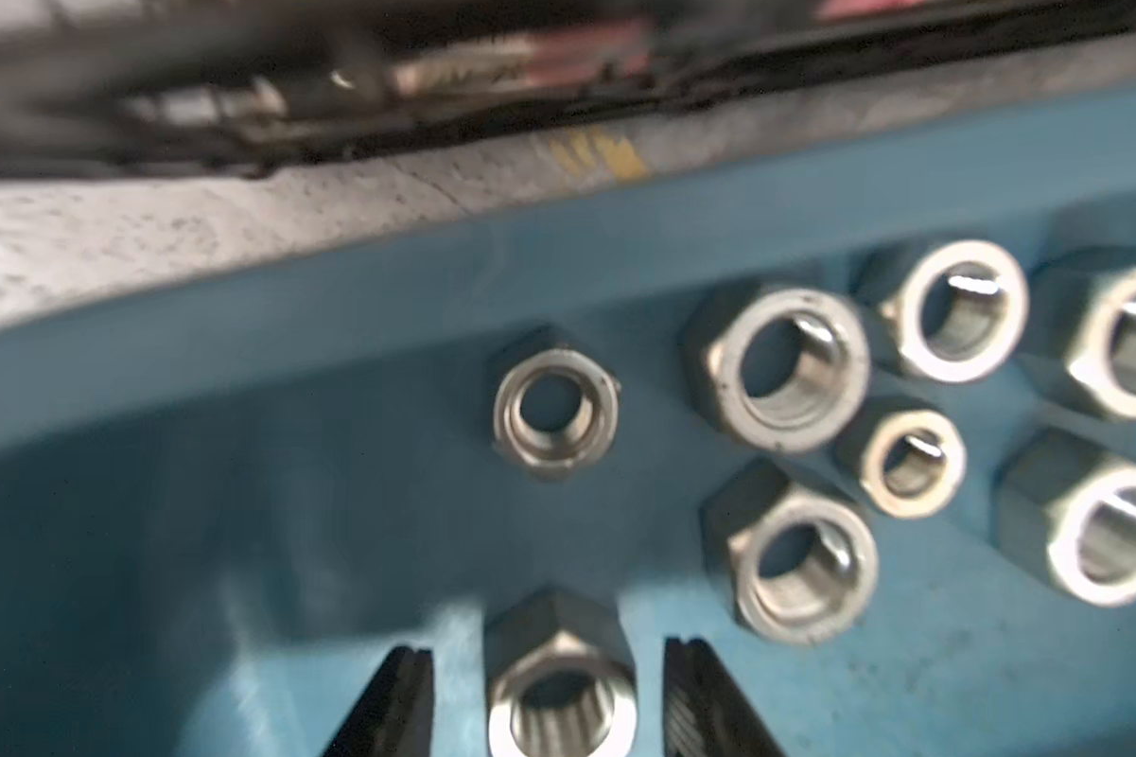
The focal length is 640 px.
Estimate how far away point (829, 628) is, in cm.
10.1
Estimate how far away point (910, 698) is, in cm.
11.9
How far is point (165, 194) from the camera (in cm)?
9.2
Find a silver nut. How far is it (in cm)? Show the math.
Pixel: (554, 647)
Opposite edges: (486, 696), (635, 689)
Size in pixels = √((635 - 486)² + (696 - 689)²) = 149 px
True size ≈ 2.4 cm
Distance = focal length · true size / size in pixels = 640 · 2.4 / 149 = 10.3 cm
